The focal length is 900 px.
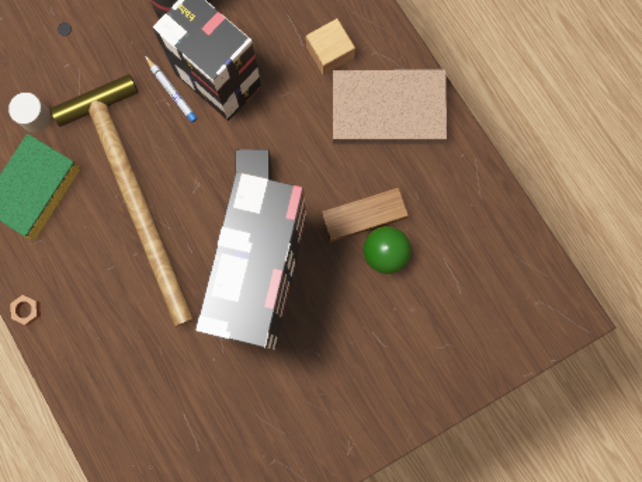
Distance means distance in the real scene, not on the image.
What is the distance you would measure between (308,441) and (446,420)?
0.165 metres

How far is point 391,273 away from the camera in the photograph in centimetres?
108.6

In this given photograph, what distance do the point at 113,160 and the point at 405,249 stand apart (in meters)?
0.377

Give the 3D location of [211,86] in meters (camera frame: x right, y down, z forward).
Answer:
(-0.124, -0.175, 1.008)

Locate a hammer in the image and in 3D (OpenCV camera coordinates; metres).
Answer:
[128, 184], at (-0.239, -0.070, 1.104)

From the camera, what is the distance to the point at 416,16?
198.2cm

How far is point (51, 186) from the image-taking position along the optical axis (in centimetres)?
109.0

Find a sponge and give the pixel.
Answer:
[30, 187]

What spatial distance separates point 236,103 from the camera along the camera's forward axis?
1111mm

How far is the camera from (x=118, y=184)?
1.111 metres

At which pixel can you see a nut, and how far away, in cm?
[17,307], 109.9 cm

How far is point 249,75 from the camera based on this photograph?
3.502ft

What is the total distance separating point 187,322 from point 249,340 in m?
0.243

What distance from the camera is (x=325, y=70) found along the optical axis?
1.133 metres

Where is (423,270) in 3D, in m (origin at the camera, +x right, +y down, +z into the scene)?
(0.124, 0.036, 1.118)

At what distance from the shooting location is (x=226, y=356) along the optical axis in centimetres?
110.3
